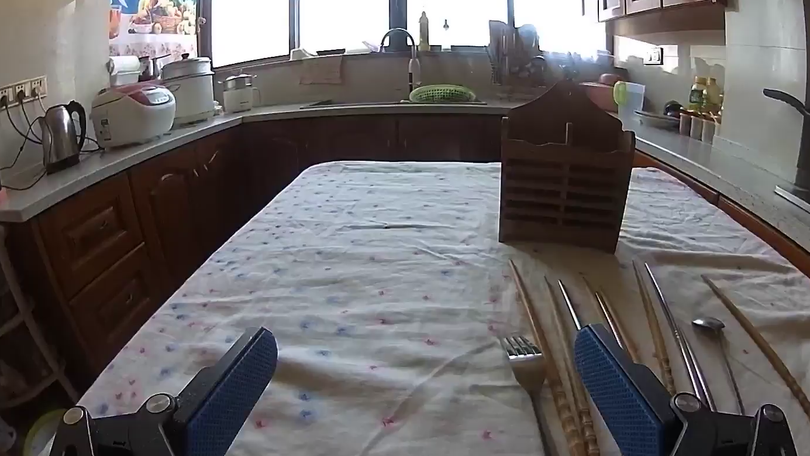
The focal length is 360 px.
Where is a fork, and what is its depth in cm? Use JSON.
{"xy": [526, 360], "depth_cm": 21.2}
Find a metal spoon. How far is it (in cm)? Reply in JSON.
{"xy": [708, 324], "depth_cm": 23.2}
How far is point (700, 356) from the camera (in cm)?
20.6
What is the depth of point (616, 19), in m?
1.300
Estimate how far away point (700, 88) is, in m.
1.017
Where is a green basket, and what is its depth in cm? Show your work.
Position in the image: (432, 93)
Endpoints: (410, 93), (474, 93)
Size in the image = 474 − 410 = 64 px
True size ≈ 27.7 cm
Depth = focal length × true size ÷ size in the image = 360 × 27.7 ÷ 64 = 155.8 cm
